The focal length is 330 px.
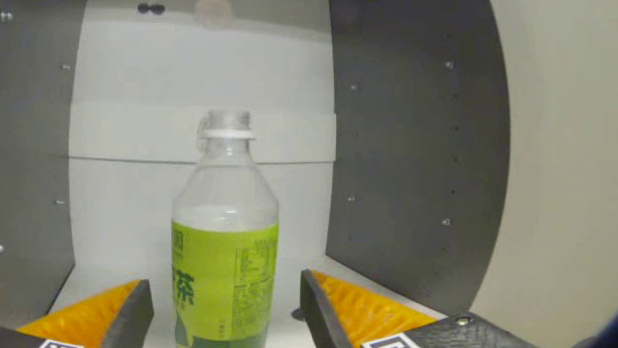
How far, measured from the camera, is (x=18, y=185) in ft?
0.55

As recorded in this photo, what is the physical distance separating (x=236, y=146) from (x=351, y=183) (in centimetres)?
29.1

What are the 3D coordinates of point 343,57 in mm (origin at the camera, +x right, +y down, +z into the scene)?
(58, -188, 440)

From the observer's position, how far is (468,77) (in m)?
0.26

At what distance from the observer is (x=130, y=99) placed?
0.33 metres

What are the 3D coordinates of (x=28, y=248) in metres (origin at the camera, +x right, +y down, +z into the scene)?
(-0.218, 0.088, 0.183)

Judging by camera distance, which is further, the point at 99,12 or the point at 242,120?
the point at 99,12

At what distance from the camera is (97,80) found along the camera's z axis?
309mm

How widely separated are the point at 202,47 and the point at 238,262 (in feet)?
1.10

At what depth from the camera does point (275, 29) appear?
0.42 metres

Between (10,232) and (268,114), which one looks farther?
(268,114)

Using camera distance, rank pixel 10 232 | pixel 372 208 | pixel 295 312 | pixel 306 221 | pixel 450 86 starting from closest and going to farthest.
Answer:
pixel 10 232, pixel 450 86, pixel 295 312, pixel 372 208, pixel 306 221

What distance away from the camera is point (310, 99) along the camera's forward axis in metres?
0.46

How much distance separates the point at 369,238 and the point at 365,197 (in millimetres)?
62

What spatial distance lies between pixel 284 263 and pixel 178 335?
0.28 m

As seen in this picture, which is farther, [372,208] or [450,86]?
[372,208]

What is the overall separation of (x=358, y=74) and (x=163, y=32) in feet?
0.90

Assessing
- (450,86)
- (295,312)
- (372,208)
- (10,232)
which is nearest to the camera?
(10,232)

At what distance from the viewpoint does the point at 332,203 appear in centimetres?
49.1

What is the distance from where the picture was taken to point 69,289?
0.895ft

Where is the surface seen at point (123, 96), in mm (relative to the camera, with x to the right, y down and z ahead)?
(-224, -102, 329)

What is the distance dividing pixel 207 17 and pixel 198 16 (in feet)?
0.04

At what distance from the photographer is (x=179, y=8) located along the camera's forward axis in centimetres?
34.7
